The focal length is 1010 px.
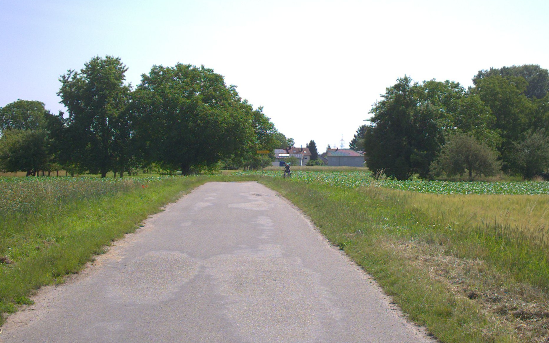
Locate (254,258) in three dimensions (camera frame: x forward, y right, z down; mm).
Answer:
(14469, -280, 1227)

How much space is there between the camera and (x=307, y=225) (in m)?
21.2

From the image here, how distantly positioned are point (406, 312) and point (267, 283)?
2.21 meters

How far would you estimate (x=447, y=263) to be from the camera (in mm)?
12669

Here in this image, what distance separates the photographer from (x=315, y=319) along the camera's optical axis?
30.4 feet

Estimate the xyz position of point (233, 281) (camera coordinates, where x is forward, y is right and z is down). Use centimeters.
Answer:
(1169, -47, 126)

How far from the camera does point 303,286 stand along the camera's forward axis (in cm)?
1138

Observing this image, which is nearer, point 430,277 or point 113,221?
point 430,277

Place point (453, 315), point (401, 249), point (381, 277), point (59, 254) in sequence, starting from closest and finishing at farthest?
point (453, 315), point (381, 277), point (59, 254), point (401, 249)

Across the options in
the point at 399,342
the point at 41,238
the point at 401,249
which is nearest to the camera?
the point at 399,342

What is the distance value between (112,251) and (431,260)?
4952mm

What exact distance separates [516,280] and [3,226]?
8046 millimetres

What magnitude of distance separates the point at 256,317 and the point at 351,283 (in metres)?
2.63

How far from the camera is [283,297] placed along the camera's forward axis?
34.6 ft

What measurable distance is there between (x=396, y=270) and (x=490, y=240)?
292 cm

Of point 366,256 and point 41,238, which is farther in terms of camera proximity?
point 41,238

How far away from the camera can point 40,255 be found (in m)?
13.5

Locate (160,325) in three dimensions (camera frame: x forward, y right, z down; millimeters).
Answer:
(8808, -992, 1326)

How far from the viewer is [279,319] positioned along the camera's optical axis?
9158 millimetres

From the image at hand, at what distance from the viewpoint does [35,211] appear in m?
19.3

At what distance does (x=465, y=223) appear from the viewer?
17.3 meters

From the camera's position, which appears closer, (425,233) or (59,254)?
(59,254)

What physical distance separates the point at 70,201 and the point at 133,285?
1249 cm
